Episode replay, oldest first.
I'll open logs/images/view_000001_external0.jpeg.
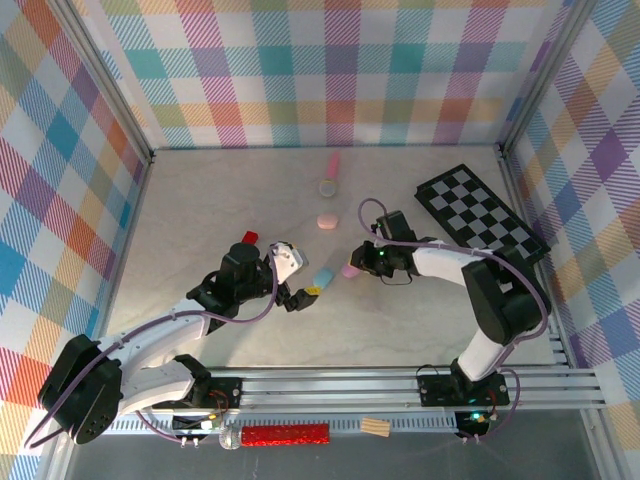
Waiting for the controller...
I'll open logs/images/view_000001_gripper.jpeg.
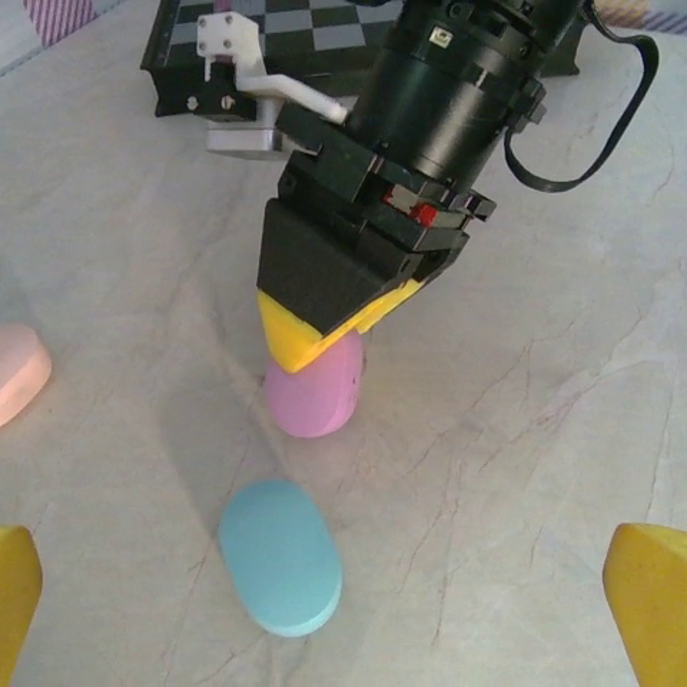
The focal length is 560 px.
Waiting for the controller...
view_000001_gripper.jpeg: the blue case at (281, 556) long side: 61 millimeters
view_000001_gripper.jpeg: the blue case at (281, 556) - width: 40 millimeters
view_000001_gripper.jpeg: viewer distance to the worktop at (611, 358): 286 millimeters
